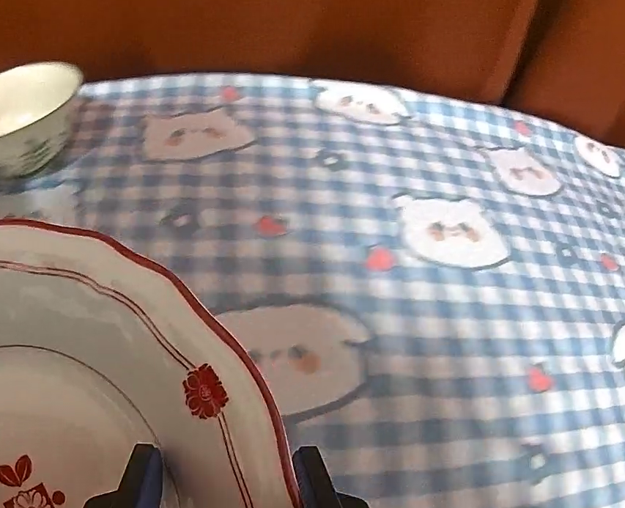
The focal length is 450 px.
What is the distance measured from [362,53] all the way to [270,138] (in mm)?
163

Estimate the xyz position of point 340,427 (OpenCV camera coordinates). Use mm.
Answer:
(17, 93, 232)

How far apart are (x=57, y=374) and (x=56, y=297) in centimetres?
2.5

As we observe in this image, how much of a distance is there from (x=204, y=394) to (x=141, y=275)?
3.6 cm

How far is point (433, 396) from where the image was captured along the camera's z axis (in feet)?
0.84

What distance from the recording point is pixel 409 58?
46.2 cm

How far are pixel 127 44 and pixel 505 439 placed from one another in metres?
0.48

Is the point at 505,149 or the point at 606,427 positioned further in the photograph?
the point at 505,149

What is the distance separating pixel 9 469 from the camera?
0.10 meters

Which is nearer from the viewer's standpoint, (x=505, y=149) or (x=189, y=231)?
(x=189, y=231)

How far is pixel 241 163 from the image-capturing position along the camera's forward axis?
36.3 cm

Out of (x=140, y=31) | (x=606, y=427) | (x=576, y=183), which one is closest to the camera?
(x=606, y=427)

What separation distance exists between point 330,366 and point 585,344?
0.712 feet

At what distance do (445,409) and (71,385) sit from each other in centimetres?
21.1

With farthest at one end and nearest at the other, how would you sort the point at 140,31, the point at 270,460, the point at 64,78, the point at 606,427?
the point at 140,31 > the point at 64,78 > the point at 606,427 > the point at 270,460

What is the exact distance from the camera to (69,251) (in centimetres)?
11.4

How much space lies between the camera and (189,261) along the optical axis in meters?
0.29

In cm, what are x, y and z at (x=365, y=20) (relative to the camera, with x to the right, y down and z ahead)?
(6.5, -24.5, 42.5)

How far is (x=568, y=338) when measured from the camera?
309 millimetres

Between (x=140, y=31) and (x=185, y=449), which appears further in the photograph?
(x=140, y=31)

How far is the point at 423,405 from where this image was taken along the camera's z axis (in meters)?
0.25

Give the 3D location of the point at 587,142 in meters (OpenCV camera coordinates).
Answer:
(0.372, -0.165, 0.513)

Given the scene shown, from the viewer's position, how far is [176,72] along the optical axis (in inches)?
17.54
